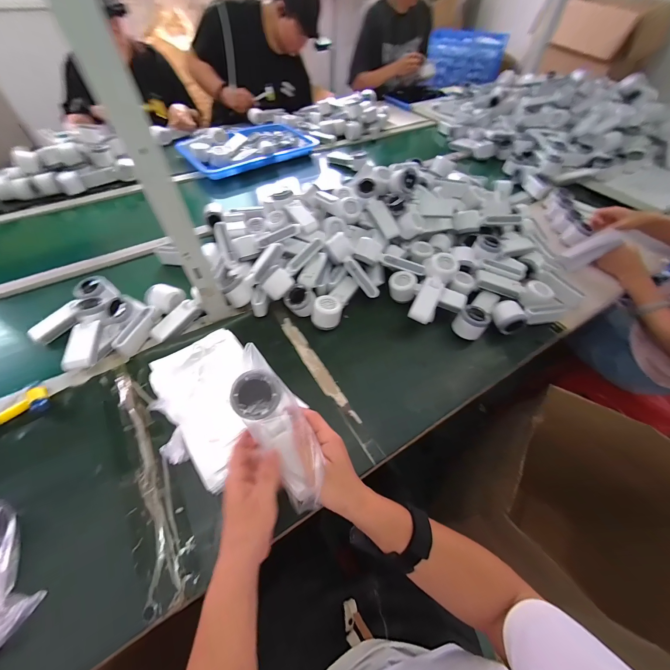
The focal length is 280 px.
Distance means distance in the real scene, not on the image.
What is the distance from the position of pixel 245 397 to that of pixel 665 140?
1577mm

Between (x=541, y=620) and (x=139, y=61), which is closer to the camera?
(x=541, y=620)

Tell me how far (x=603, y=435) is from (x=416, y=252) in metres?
0.646

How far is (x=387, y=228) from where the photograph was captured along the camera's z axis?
695 millimetres

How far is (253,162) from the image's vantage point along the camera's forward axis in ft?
3.377

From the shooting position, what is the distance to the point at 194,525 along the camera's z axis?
15.91 inches

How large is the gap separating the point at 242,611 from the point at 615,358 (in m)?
0.996

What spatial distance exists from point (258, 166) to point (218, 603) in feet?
3.833

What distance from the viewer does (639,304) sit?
0.684 metres

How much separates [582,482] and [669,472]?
21.7 cm

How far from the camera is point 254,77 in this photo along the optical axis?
56.30 inches

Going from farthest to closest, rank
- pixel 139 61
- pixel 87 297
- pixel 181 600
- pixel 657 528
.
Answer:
pixel 139 61
pixel 657 528
pixel 87 297
pixel 181 600

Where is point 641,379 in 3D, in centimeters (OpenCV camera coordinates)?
(81.7, 11.8, 75.5)

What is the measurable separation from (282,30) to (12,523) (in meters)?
1.853

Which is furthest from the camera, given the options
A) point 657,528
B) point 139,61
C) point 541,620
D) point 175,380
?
point 139,61

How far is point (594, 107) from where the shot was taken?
0.960 m

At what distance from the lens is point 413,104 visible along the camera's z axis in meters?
1.478

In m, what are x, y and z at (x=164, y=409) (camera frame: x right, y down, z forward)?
(-0.262, 0.115, 0.436)

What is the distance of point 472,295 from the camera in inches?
26.43

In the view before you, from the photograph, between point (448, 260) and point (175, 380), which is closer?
point (175, 380)

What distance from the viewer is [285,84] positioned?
4.820 feet

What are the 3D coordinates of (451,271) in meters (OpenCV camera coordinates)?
(0.247, -0.135, 0.603)
